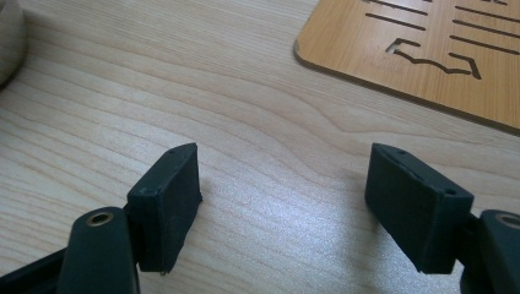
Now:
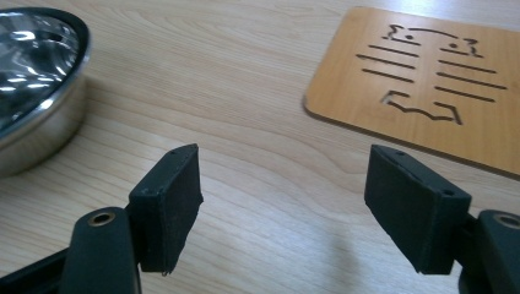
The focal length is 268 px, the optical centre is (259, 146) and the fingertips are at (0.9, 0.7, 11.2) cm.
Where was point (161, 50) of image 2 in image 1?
out of view
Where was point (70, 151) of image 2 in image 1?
[5, 99]
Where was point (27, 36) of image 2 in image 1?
out of view
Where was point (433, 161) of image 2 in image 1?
[444, 119]
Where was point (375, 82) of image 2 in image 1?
[381, 29]
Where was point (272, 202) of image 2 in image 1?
[252, 164]
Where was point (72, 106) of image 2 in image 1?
[6, 45]
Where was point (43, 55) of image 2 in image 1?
out of view
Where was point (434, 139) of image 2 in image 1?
[448, 94]
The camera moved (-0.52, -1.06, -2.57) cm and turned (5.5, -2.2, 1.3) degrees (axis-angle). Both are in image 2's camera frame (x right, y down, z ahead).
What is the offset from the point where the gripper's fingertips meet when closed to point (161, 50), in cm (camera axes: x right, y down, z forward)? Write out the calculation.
In image 1: out of view, so can't triangulate
Estimated depth: about 22.0 cm
Right of the camera = (x - centre x) * depth / focal length = (161 - 259) * 22.0 / 268 = -8.0 cm
Down from the camera = (y - centre y) * depth / focal length = (50 - 146) * 22.0 / 268 = -7.9 cm
Offset = (right, down, depth) - fingertips = (-8.0, -7.9, 22.0) - (0.9, 0.7, 11.2) = (-8.9, -8.6, 10.8) cm
Between the fingers? no
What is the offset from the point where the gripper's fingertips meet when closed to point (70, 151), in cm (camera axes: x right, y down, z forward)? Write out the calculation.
In image 1: (5, 99)
Lens distortion: small
With the camera's turn undone = (5, 99) rotated by (-5.5, 2.2, -1.3) degrees = (26, 132)
Parallax in x = 26 - 70 = -44 px
Pixels from centre = 26 - 259 = -233 px
Depth = (focal length * move right - pixels from centre * move ahead) / parallax = (268 * (-0.52) - (-233) * (-2.57)) / (-44) = (-139.36 - 598.81) / (-44) = -738.17 / (-44) = 16.8 cm
Right of the camera: about -12.0 cm
Down from the camera: about 0.3 cm
Offset = (right, down, depth) - fingertips = (-12.0, 0.3, 16.8) - (0.9, 0.7, 11.2) = (-12.9, -0.4, 5.6) cm
Between the fingers? no
